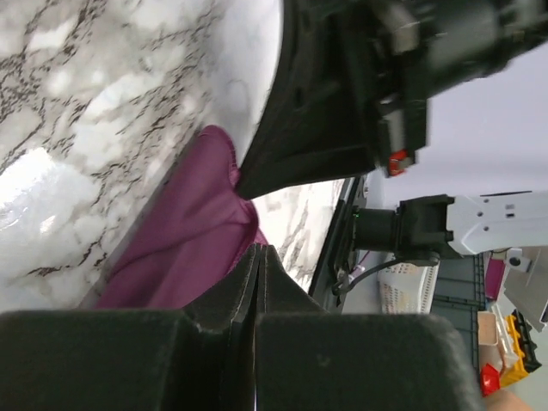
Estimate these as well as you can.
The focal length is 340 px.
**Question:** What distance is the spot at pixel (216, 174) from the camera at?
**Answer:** Its depth is about 7.1 in.

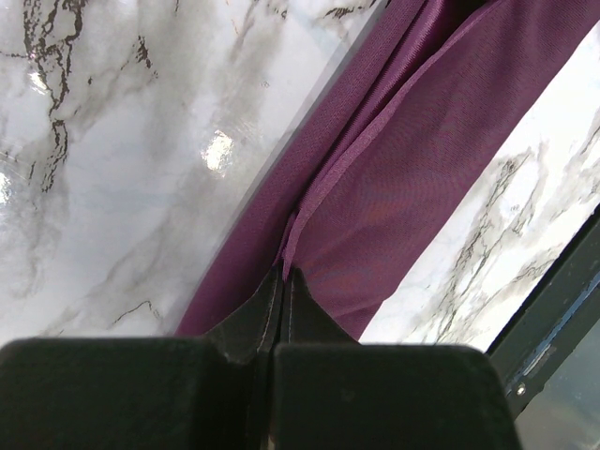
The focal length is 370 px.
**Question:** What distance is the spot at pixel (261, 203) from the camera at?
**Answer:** Its depth is about 5.3 in.

